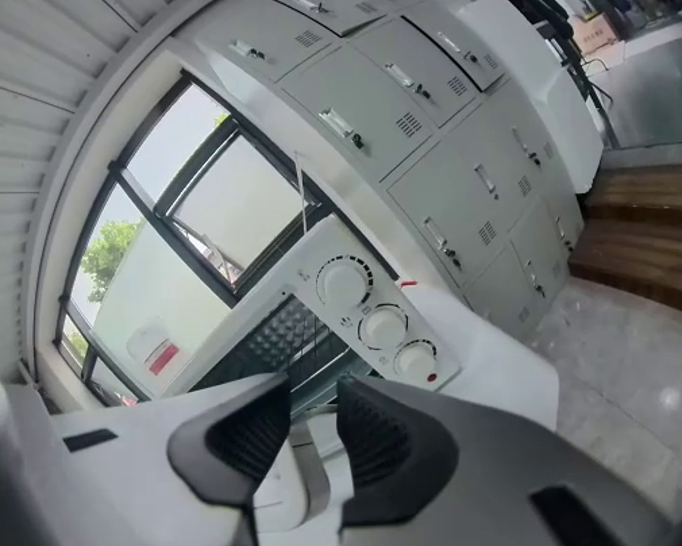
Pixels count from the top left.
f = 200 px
Could you check which is nearer to the camera, point column 312, row 199 or point column 277, row 200?
(a) point column 312, row 199
(b) point column 277, row 200
-> (a)
Work out how far point column 494, row 354 is from the camera's viewpoint.
(a) 243 mm
(b) 372 mm
-> (a)
What's the range from the camera to point column 295, row 249?
(a) 178 mm
(b) 110 mm
-> (a)
Point column 312, row 199 from point column 420, row 245, distance?
(a) 373 mm
(b) 551 mm
(c) 253 mm
(d) 813 mm
-> (d)
Can you tell how far point column 262, row 156 is from the camera?
(a) 2535 mm
(b) 1268 mm
-> (b)
For point column 420, row 245 and point column 434, row 319, which is farther from the camera?
(a) point column 420, row 245
(b) point column 434, row 319
-> (a)
